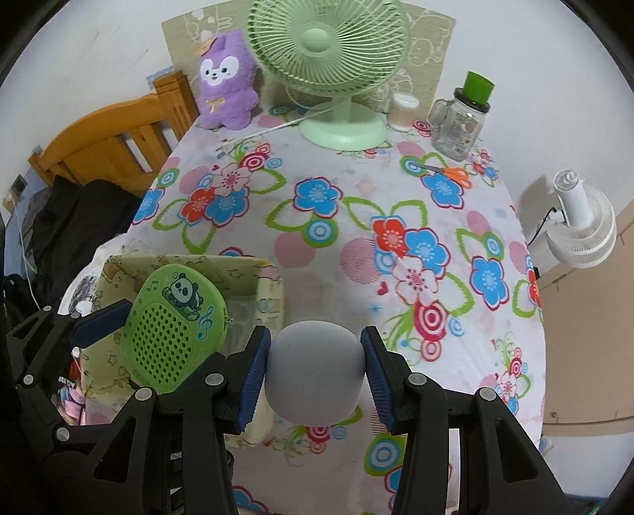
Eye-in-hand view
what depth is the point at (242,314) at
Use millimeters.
235
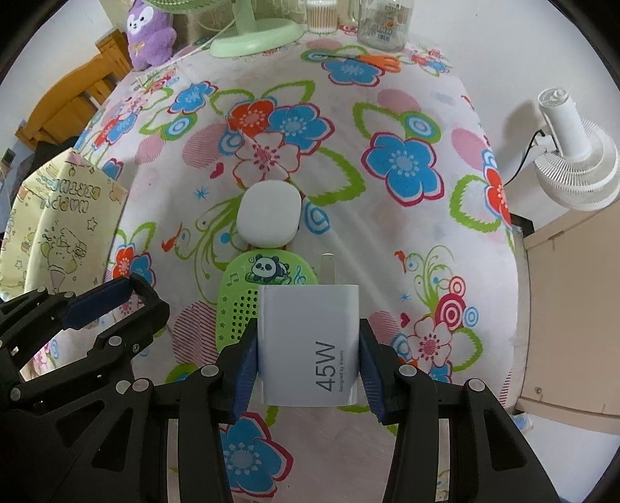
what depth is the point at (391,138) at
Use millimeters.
203
